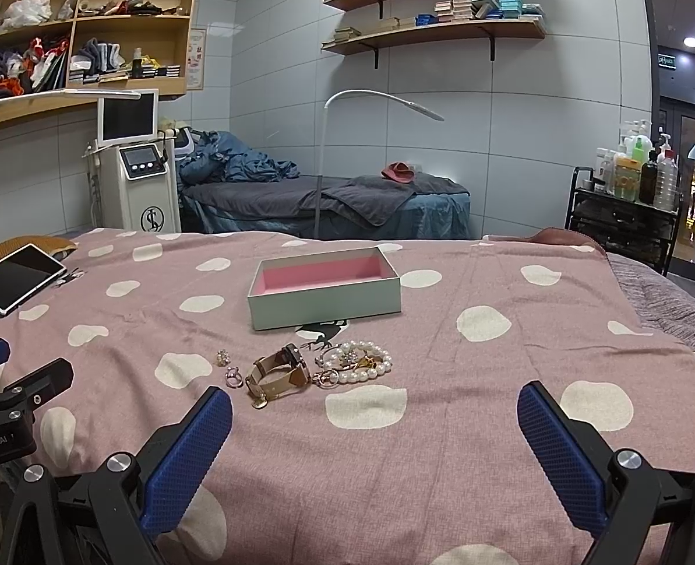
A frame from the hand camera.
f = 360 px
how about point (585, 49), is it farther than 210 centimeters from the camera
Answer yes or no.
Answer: no
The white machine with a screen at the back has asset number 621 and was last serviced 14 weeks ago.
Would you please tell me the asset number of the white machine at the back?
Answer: The white machine's asset number is 621.
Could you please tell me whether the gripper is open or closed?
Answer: It is open.
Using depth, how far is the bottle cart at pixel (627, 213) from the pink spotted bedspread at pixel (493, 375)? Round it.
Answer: about 83 centimeters
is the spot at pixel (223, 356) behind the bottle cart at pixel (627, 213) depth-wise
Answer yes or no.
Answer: no
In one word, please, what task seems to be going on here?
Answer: Tidying
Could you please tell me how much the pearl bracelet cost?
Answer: Sorry, the photo can't show that.
